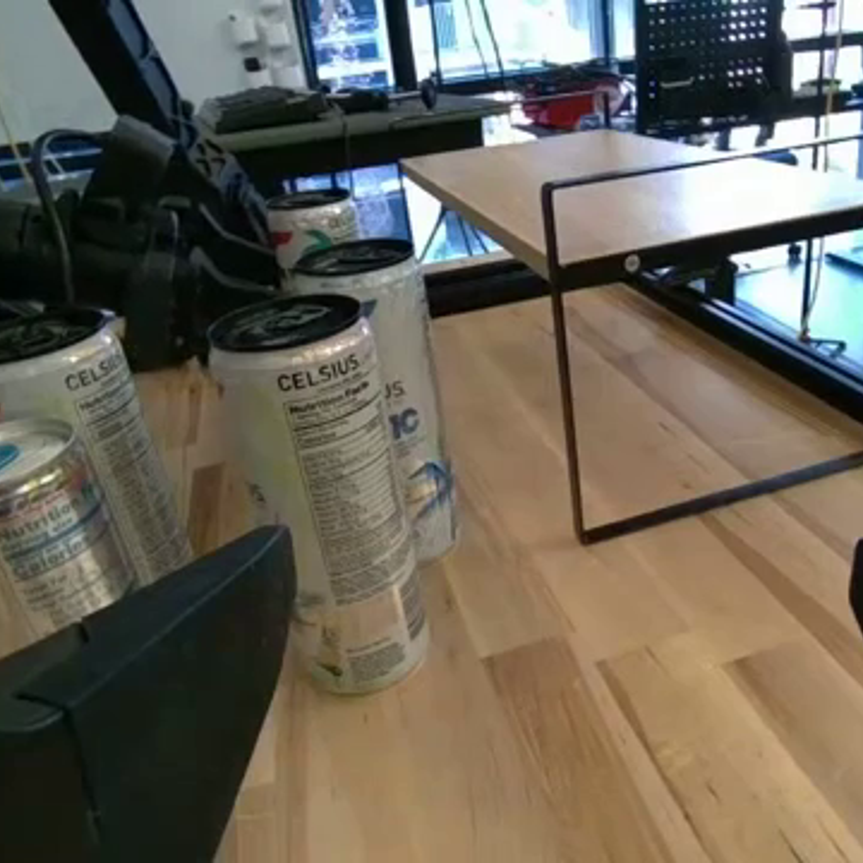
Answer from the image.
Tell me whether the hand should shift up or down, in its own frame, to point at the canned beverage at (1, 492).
Down

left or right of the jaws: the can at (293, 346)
Left

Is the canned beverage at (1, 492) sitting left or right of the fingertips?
Left

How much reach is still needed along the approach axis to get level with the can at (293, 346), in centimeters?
15.1 cm

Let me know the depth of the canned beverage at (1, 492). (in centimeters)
23.3 cm

